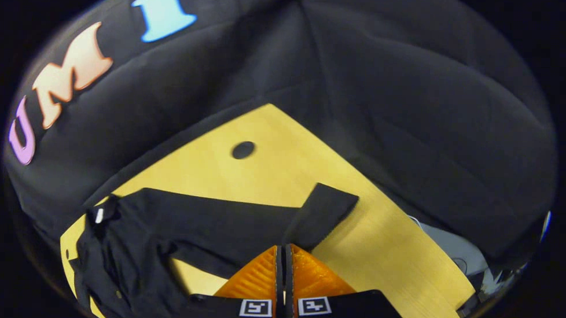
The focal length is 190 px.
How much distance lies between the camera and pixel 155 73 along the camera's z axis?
1.335 ft

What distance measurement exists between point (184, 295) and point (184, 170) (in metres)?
0.28

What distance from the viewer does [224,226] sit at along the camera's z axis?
243 millimetres

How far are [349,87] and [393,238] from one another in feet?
2.03

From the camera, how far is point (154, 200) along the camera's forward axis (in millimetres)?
303

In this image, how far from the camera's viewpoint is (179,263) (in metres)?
0.21

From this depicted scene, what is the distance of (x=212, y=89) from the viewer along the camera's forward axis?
546mm

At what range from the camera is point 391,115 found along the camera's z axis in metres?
0.56

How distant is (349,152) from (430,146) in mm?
446

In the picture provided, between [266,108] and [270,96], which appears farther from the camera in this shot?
[270,96]

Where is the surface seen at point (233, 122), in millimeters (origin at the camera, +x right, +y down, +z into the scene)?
(-122, -108, 462)

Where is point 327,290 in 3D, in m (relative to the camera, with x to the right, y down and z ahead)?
(0.023, 0.073, 0.072)

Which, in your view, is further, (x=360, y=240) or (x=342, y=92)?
(x=342, y=92)

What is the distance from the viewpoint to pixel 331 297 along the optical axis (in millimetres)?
60

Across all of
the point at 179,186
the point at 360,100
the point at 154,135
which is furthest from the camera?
the point at 360,100

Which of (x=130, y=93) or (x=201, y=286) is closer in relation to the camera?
(x=201, y=286)

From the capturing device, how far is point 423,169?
0.56m

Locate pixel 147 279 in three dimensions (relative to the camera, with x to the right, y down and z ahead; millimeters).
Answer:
(-215, 205, 179)

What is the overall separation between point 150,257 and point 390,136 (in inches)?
30.76

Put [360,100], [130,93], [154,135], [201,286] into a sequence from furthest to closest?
[360,100], [154,135], [130,93], [201,286]

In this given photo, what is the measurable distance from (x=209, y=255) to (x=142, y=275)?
0.14 meters

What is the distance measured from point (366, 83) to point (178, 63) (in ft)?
1.92

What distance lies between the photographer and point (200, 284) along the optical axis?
18.1cm
